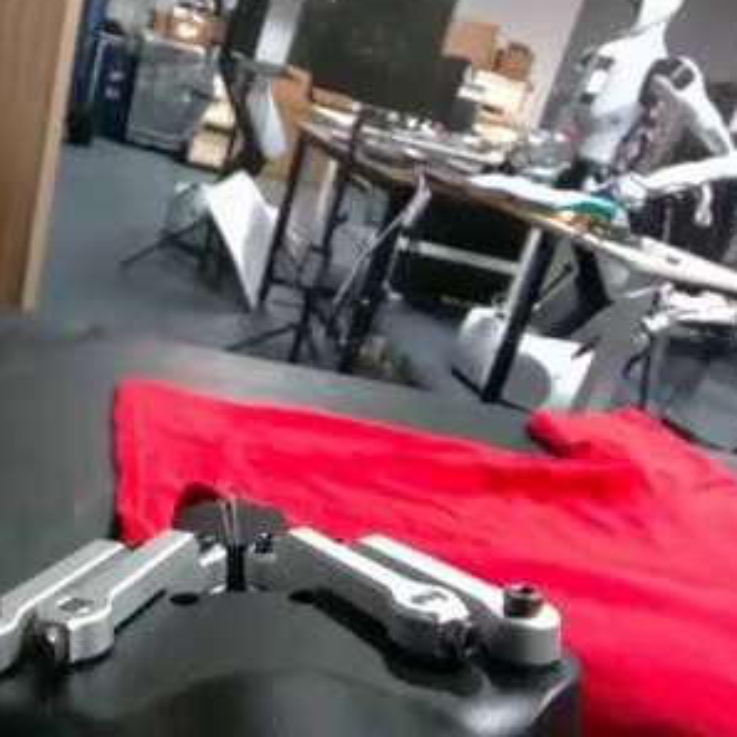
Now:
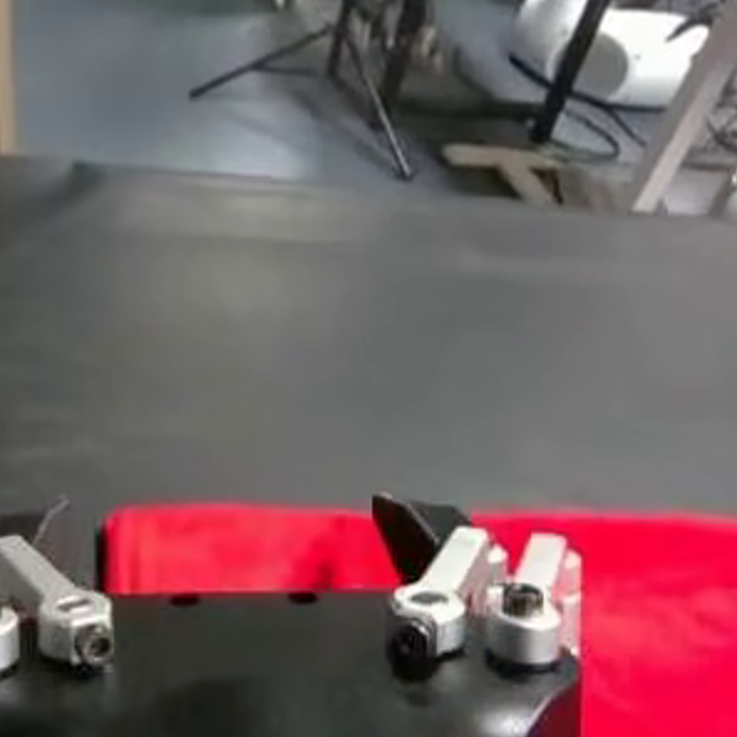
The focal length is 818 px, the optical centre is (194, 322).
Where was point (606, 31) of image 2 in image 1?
[528, 351]
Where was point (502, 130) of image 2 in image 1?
hidden
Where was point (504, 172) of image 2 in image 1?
hidden
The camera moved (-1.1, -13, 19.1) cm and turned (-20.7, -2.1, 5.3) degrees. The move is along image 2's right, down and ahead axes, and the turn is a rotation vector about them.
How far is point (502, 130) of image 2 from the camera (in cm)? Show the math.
Same point in image 1: hidden, so can't triangulate
Depth ≈ 228.1 cm
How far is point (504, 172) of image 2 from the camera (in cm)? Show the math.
Same point in image 1: hidden, so can't triangulate
Depth ≈ 204.6 cm
